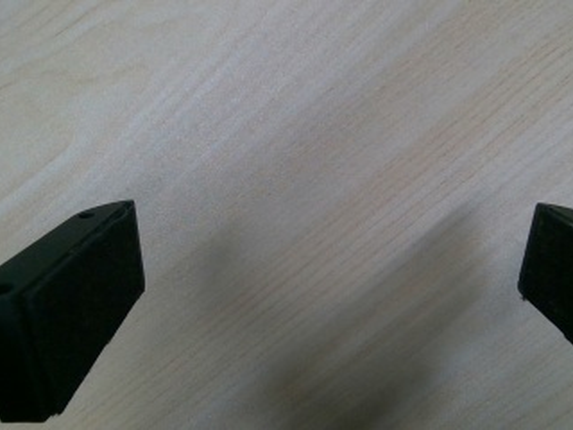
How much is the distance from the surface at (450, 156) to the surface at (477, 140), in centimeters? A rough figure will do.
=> About 1 centimetre
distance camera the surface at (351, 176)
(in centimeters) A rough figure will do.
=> About 12 centimetres
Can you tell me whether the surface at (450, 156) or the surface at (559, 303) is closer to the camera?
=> The surface at (559, 303)
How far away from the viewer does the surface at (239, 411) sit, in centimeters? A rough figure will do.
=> About 12 centimetres
